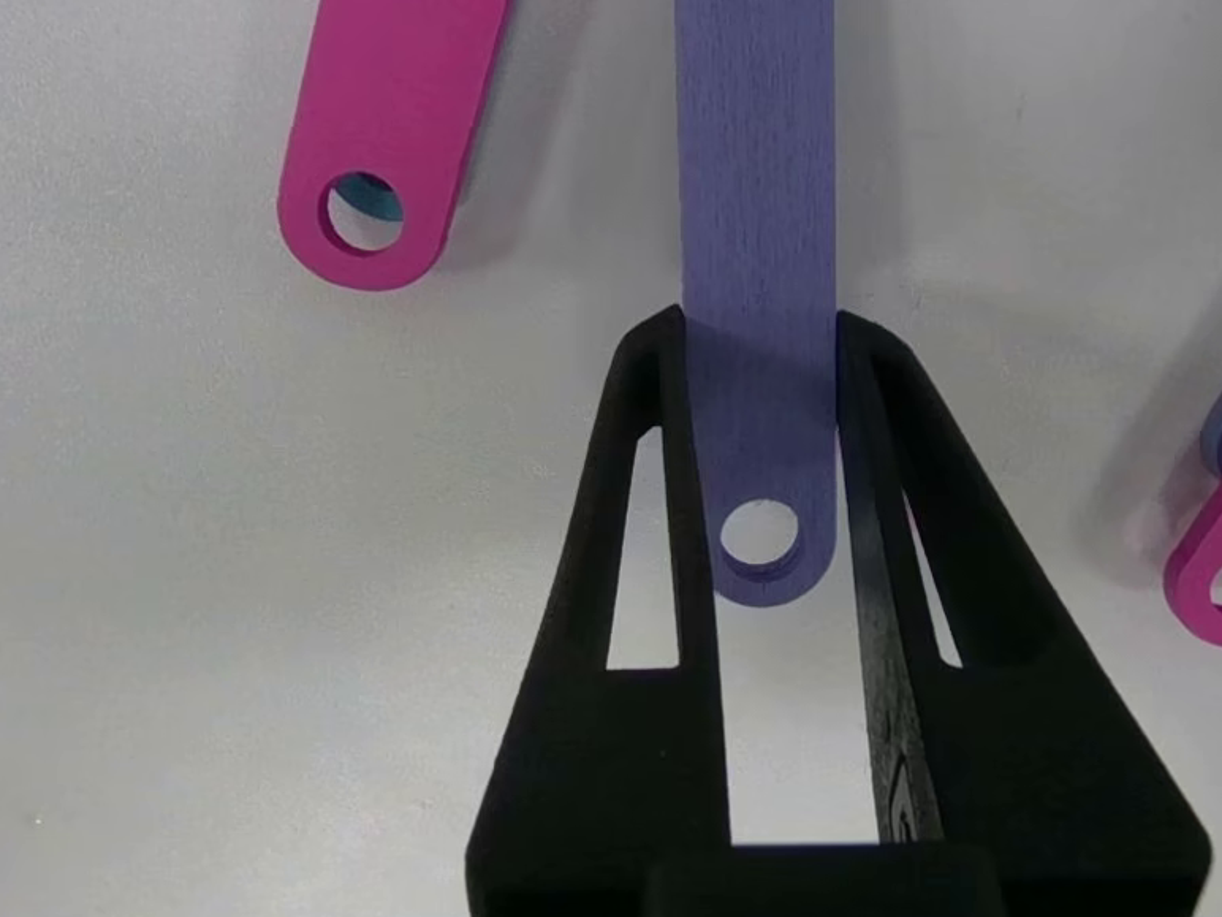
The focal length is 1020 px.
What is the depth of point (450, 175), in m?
0.121
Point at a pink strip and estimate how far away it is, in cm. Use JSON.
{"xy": [412, 46], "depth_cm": 11.6}
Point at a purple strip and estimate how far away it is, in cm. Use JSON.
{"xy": [759, 108], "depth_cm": 11.2}
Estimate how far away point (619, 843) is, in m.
0.066
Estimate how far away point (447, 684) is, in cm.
14.9
